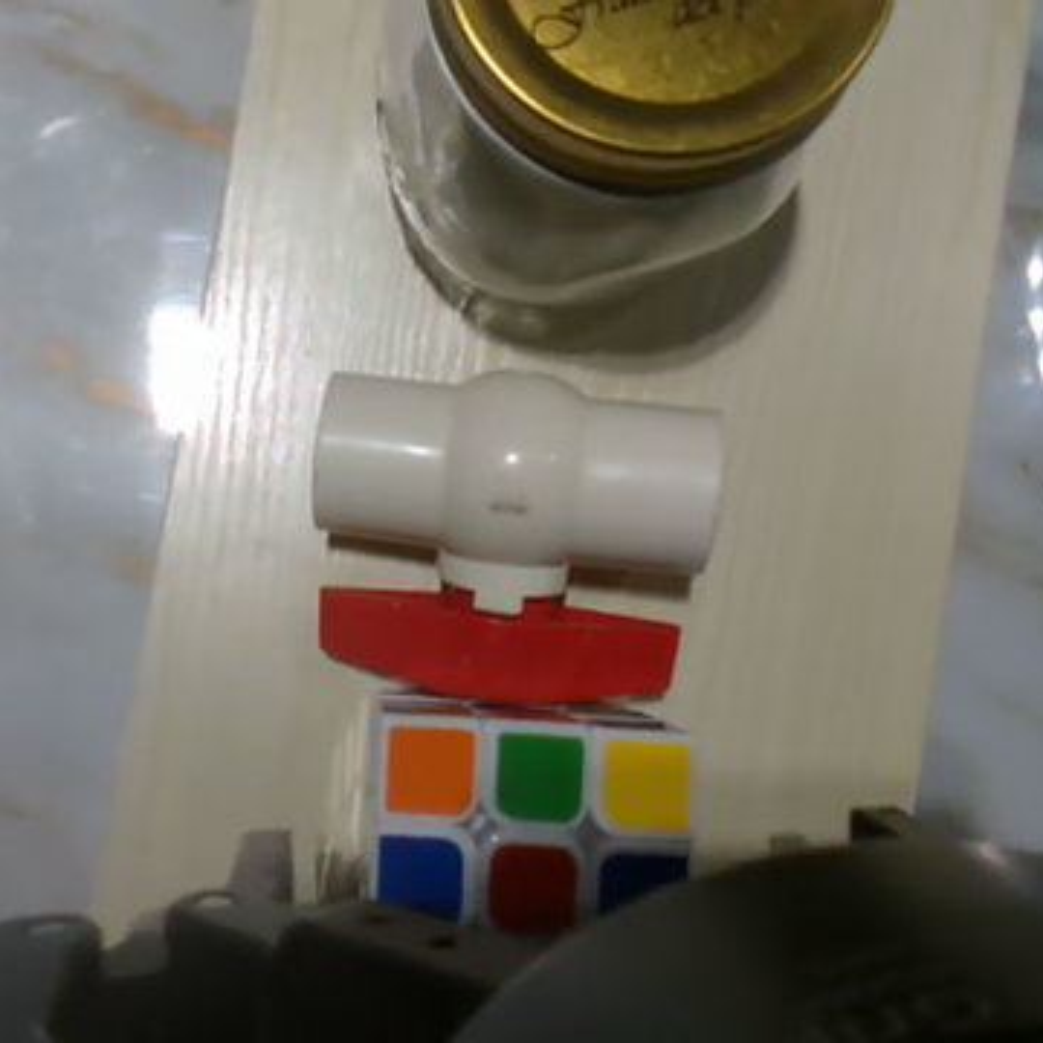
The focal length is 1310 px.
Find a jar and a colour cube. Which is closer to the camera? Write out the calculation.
Jar: at (598, 120), depth ~ 19.4 cm
Colour cube: at (534, 798), depth ~ 22.3 cm
Compare the depths: 19.4 < 22.3
Closer to the camera: jar
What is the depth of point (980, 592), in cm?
41.6
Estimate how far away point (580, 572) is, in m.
0.276
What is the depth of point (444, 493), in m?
0.247
